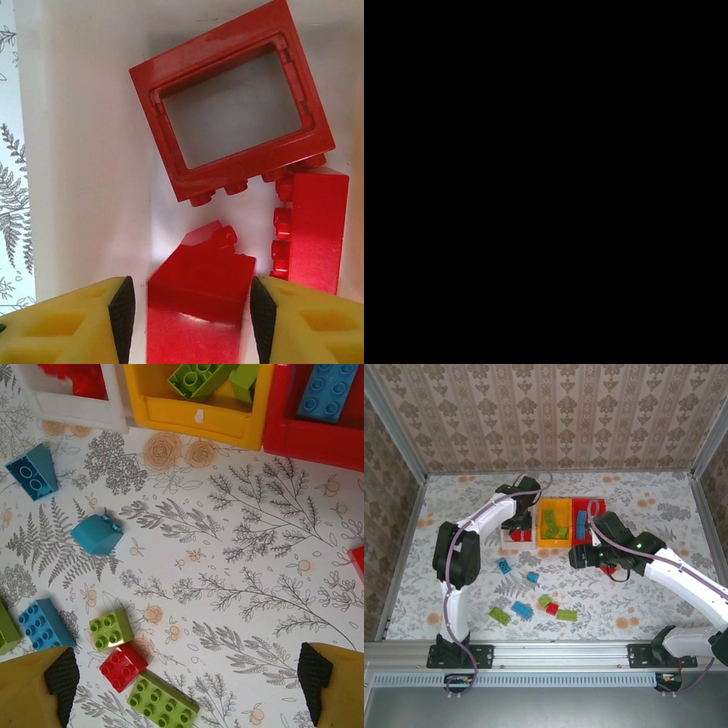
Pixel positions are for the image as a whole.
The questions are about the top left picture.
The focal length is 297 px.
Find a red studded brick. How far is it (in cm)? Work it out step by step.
Location: (204, 281)
Opposite edges: (147, 293), (247, 293)
Size in the image = 247 - 147 = 100 px
Actual size ≈ 3.1 cm
Distance from the camera = focal length × actual size / size in the image = 297 × 3.1 / 100 = 9.2 cm
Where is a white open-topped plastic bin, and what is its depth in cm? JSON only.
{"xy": [86, 151], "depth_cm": 9.5}
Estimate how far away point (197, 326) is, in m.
0.09
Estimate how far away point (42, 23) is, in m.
0.08
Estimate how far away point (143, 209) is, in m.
0.15
